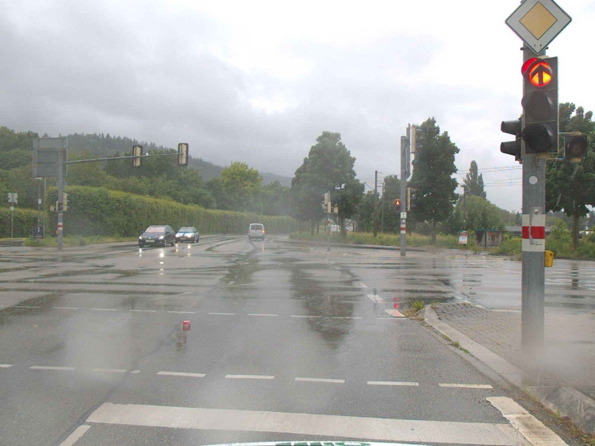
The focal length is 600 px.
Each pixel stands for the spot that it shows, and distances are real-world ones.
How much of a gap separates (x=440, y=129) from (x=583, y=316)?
3682cm

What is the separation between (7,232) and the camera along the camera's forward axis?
52.6 m

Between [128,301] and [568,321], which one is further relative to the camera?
[128,301]

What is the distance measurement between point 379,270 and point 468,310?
9655mm

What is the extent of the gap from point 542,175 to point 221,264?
2522 centimetres

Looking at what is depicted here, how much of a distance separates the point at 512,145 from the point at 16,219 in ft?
178

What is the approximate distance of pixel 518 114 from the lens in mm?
7773

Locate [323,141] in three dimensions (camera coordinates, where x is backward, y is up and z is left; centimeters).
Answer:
(-5296, 689, -227)

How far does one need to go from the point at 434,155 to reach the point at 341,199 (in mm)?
10656

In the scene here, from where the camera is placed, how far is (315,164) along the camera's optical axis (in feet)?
176

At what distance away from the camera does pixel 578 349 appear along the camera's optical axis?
288 inches

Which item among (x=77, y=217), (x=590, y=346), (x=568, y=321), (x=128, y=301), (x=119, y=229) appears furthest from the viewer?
(x=119, y=229)

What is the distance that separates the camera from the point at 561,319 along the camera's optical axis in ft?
32.6

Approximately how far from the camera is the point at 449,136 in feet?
145

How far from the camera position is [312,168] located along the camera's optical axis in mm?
53438

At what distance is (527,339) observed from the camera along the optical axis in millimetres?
7698

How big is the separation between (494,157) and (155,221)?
188ft

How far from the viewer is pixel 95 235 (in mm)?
43968

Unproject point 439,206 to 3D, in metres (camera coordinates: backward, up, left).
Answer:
(-48.34, 1.29, -11.42)

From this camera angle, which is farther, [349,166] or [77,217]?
[349,166]

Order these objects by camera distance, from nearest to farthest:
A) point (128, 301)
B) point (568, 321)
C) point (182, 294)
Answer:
point (568, 321)
point (128, 301)
point (182, 294)

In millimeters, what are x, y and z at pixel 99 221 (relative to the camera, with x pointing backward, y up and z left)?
(-49357, 128, 16355)

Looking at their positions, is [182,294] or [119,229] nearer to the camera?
[182,294]
